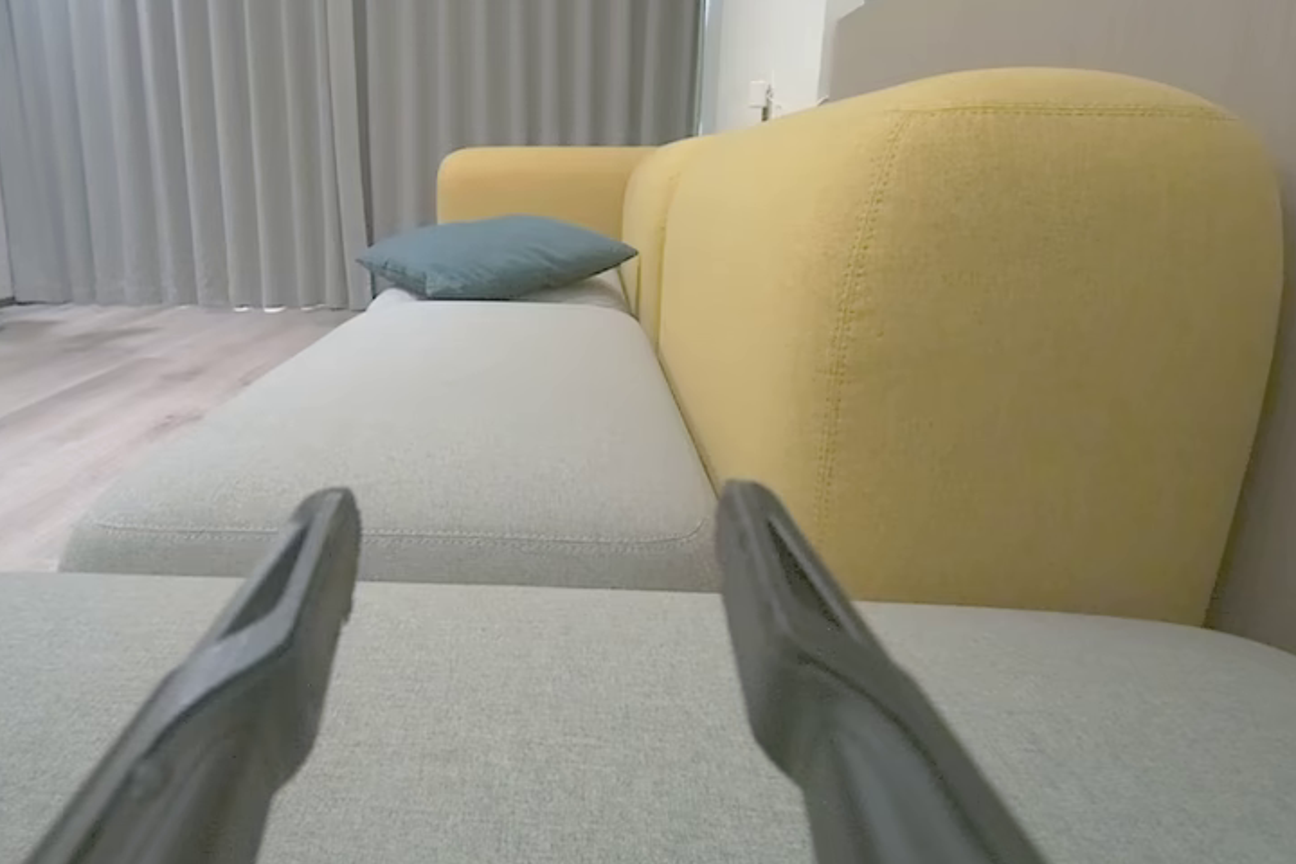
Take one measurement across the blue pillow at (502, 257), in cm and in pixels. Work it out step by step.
Real span ≈ 53.5 cm
Edges: (373, 273), (623, 243)
Span in pixels = sqrt((623 - 373)^2 + (273 - 243)^2) = 252 px
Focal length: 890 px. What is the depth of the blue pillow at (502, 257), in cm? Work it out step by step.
Distance from the camera = focal length * real span / span in pixels = 890 * 53.5 / 252 = 188.9 cm
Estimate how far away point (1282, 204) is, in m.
0.589
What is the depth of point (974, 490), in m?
0.589
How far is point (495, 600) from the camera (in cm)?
50.5
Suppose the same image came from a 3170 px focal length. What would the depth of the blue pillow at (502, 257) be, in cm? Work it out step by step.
Distance from the camera = focal length * real span / span in pixels = 3170 * 53.5 / 252 = 673.0 cm
